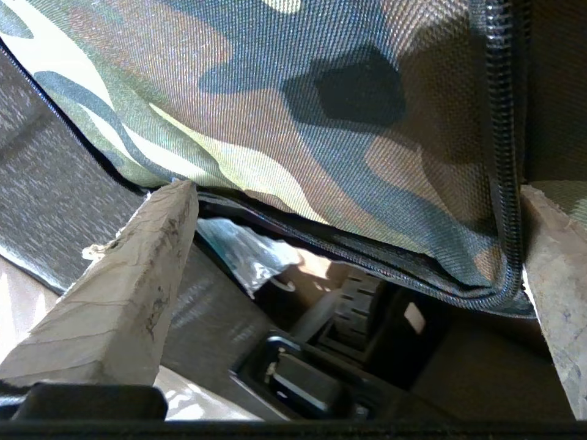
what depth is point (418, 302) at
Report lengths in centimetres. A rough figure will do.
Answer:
49
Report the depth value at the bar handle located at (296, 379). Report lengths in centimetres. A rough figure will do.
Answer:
46
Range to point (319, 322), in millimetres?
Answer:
563
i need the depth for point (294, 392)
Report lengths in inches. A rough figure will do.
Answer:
18
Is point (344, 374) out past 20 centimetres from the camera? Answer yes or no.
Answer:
Yes
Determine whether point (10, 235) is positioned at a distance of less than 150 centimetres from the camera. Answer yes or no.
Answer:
Yes
